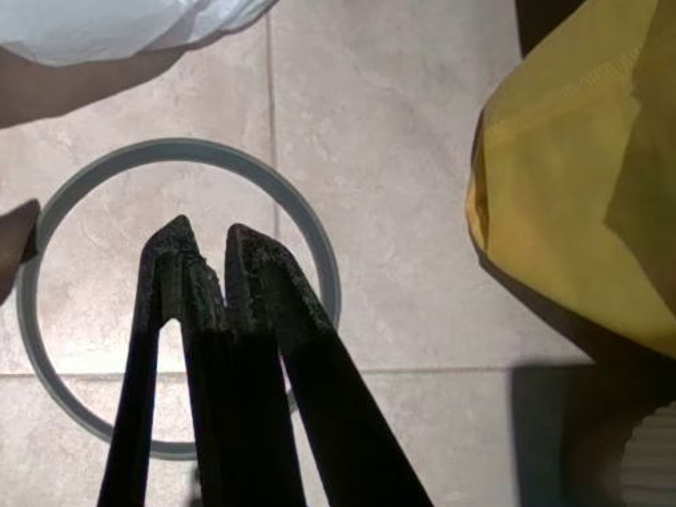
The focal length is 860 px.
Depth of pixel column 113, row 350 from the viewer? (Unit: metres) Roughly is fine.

Roughly 0.60 m from the viewpoint.

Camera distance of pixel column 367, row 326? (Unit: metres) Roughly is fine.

About 0.65 m from the camera.

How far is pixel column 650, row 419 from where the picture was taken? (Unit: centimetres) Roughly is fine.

I'd estimate 59 cm.

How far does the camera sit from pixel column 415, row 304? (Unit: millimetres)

The depth is 659 mm.

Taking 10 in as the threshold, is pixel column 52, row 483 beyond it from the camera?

Yes.

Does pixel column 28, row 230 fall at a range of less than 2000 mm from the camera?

Yes.

